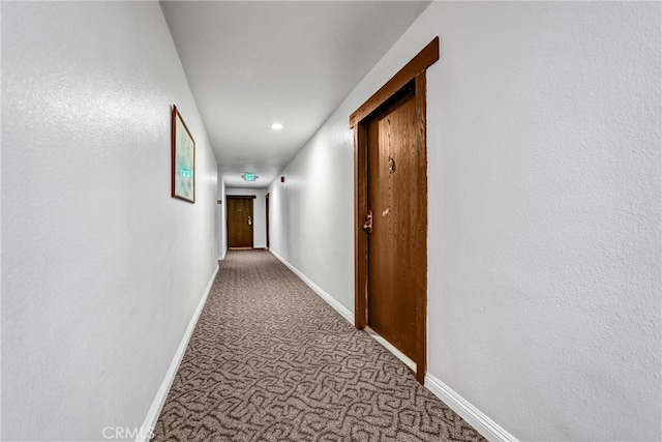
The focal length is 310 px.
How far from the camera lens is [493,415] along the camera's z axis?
1399mm

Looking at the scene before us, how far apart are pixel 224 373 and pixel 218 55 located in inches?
88.7

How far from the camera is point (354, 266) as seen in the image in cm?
299

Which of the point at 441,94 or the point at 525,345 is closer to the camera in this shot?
the point at 525,345

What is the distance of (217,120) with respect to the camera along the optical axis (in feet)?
12.5

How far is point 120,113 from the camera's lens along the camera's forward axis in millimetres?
1191

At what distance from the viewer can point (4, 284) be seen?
1.99 feet

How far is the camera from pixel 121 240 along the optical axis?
1184 millimetres

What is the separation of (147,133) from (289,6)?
1067 mm

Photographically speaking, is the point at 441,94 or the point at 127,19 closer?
the point at 127,19

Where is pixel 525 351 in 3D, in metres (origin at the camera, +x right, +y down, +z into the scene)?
(0.78, 0.52, 1.24)

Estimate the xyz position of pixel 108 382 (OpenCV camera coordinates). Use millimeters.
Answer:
(-754, 546, 1046)

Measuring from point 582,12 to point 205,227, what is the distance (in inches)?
157

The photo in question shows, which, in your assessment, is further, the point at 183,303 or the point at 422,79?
the point at 183,303

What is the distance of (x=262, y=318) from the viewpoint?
3.22 meters

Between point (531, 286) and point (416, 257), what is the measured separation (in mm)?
792

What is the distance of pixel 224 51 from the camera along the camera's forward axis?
224 cm

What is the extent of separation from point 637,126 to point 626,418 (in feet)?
2.87

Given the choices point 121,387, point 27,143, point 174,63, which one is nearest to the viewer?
point 27,143

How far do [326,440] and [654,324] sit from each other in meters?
1.32

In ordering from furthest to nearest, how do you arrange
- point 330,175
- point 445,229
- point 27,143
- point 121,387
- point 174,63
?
point 330,175
point 174,63
point 445,229
point 121,387
point 27,143

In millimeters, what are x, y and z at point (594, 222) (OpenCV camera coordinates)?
(856, 3, 1006)

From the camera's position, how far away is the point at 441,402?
5.64ft
